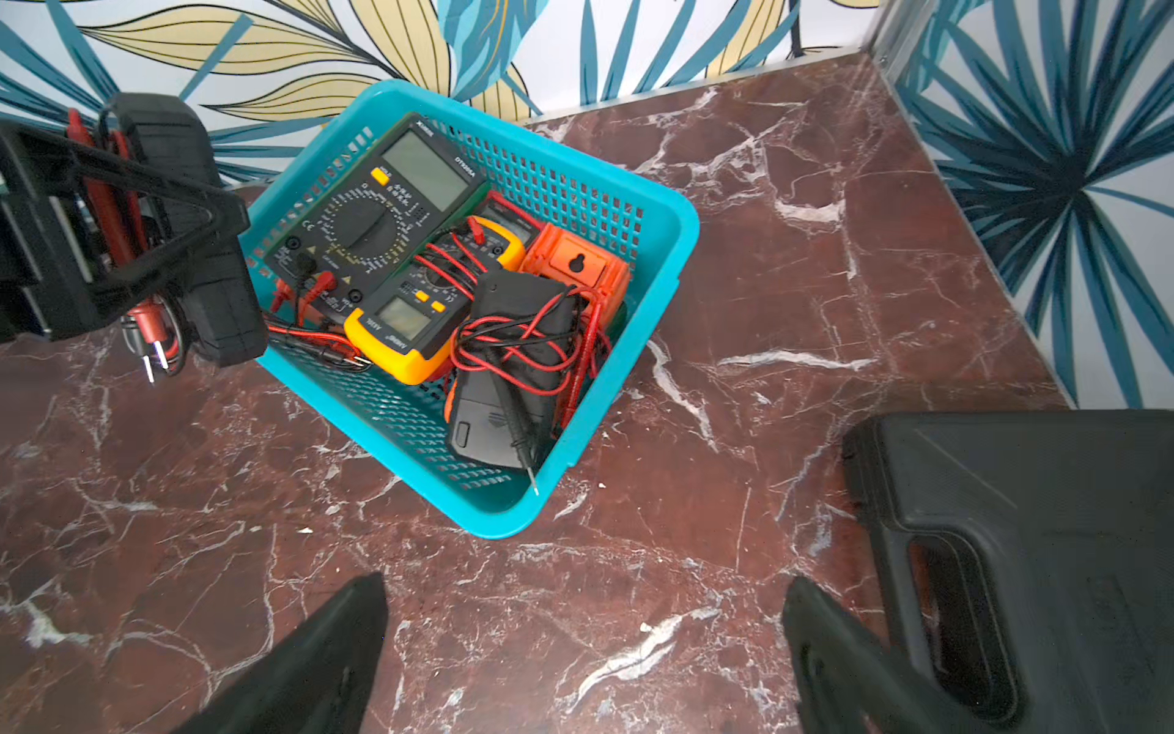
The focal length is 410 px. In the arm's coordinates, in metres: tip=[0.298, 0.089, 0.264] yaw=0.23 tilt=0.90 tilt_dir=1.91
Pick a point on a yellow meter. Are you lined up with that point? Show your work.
Yellow meter: at (408, 330)
Where the gripper would land if lowered straight down: (620, 576)
Gap right in the picture ≈ -0.145 m
Gap up in the picture ≈ 0.150 m
Picture right, in the arm's axes = (cos(yaw), sin(yaw)) = (cos(0.23), sin(0.23)) = (0.974, 0.228)
Picture up, in the arm's axes = (-sin(yaw), cos(yaw)) = (-0.228, 0.974)
Move = gap right · picture right + gap up · picture up = -0.145 · (0.974, 0.228) + 0.150 · (-0.228, 0.974) = (-0.175, 0.113) m
Goal = tip + move = (0.298, 0.089) + (-0.175, 0.113) = (0.123, 0.202) m
Distance to move = √((-0.175)² + 0.113²) = 0.208 m
Lined up (within 0.02 m)? 0.208 ≥ 0.02, so no
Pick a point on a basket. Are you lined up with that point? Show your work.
Basket: at (496, 514)
Where the gripper would land if lowered straight down: (620, 576)
Gap right in the picture ≈ -0.070 m
Gap up in the picture ≈ 0.033 m
Picture right, in the arm's axes = (cos(yaw), sin(yaw)) = (cos(0.23), sin(0.23)) = (0.974, 0.228)
Picture up, in the arm's axes = (-sin(yaw), cos(yaw)) = (-0.228, 0.974)
Move = gap right · picture right + gap up · picture up = -0.070 · (0.974, 0.228) + 0.033 · (-0.228, 0.974) = (-0.076, 0.016) m
Goal = tip + move = (0.298, 0.089) + (-0.076, 0.016) = (0.222, 0.105) m
Distance to move = √((-0.076)² + 0.016²) = 0.078 m
Lined up (within 0.02 m)? 0.078 ≥ 0.02, so no
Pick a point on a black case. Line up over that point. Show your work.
Black case: at (1017, 509)
Where the gripper would land if lowered straight down: (620, 576)
Gap right in the picture ≈ 0.242 m
Gap up in the picture ≈ 0.038 m
Picture right, in the arm's axes = (cos(yaw), sin(yaw)) = (cos(0.23), sin(0.23)) = (0.974, 0.228)
Picture up, in the arm's axes = (-sin(yaw), cos(yaw)) = (-0.228, 0.974)
Move = gap right · picture right + gap up · picture up = 0.242 · (0.974, 0.228) + 0.038 · (-0.228, 0.974) = (0.227, 0.092) m
Goal = tip + move = (0.298, 0.089) + (0.227, 0.092) = (0.525, 0.181) m
Distance to move = √(0.227² + 0.092²) = 0.245 m
Lined up to begin with (within 0.02 m)? 0.245 ≥ 0.02, so no
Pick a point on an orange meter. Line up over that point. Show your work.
Orange meter: at (579, 260)
Where the gripper would land if lowered straight down: (620, 576)
Gap right in the picture ≈ -0.022 m
Gap up in the picture ≈ 0.212 m
Picture right, in the arm's axes = (cos(yaw), sin(yaw)) = (cos(0.23), sin(0.23)) = (0.974, 0.228)
Picture up, in the arm's axes = (-sin(yaw), cos(yaw)) = (-0.228, 0.974)
Move = gap right · picture right + gap up · picture up = -0.022 · (0.974, 0.228) + 0.212 · (-0.228, 0.974) = (-0.070, 0.201) m
Goal = tip + move = (0.298, 0.089) + (-0.070, 0.201) = (0.228, 0.290) m
Distance to move = √((-0.070)² + 0.201²) = 0.213 m
Lined up to begin with (within 0.02 m)? 0.213 ≥ 0.02, so no
